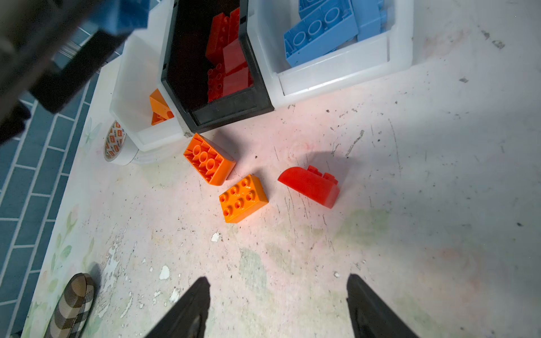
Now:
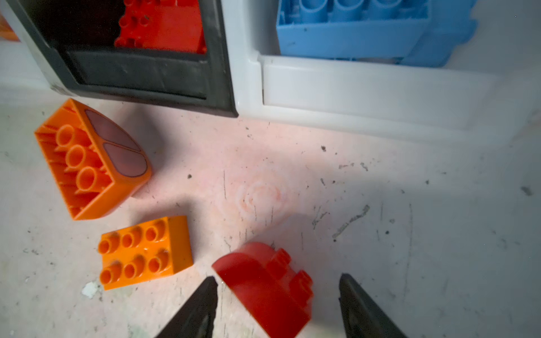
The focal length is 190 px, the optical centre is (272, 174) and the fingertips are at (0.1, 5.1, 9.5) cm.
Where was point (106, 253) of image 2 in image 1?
[223, 202]
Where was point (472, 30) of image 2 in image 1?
[386, 13]
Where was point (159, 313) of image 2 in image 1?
[255, 236]
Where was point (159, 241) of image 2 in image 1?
[248, 186]
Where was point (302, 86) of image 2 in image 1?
[300, 78]
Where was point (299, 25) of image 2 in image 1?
[295, 52]
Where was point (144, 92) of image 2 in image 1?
[227, 117]
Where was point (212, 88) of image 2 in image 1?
[258, 99]
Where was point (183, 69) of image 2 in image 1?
[244, 96]
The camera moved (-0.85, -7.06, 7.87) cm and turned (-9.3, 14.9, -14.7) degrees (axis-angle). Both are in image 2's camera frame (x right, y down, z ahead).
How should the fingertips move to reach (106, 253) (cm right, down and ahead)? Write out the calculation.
In image 1: (223, 202)
Lens distortion: small
Corrected for the turn = (223, 202) rotated by (9.3, -14.9, 14.7) degrees = (164, 151)
Disparity in y = 151 − 253 = -102 px
Pixels from centre = 151 − 174 = -23 px
Depth = (focal length × move down − pixels from centre × move ahead) / disparity = (190 × (-7.06) − (-23) × 7.87) / (-102) = (-1341.4 − (-181.01)) / (-102) = -1160.39 / (-102) = 11.4 cm
Right of the camera ≈ -10.0 cm
Down from the camera ≈ 4.4 cm
Offset = (right, down, depth) − fingertips = (-10.0, 4.4, 11.4) − (0.1, 5.1, 9.5) = (-10.1, -0.7, 1.9) cm
Between the fingers? no
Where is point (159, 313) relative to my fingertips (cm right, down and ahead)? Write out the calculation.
In image 1: (255, 236)
Lens distortion: small
Corrected for the turn = (255, 236) rotated by (9.3, -14.9, 14.7) degrees = (193, 194)
Disparity in y = 194 − 313 = -119 px
Pixels from centre = 194 − 174 = 20 px
Depth = (focal length × move down − pixels from centre × move ahead) / disparity = (190 × (-7.06) − 20 × 7.87) / (-119) = (-1341.4 − 157.4) / (-119) = -1498.8 / (-119) = 12.6 cm
Right of the camera ≈ -7.6 cm
Down from the camera ≈ 8.5 cm
Offset = (right, down, depth) − fingertips = (-7.6, 8.5, 12.6) − (0.1, 5.1, 9.5) = (-7.7, 3.4, 3.1) cm
Between the fingers? no
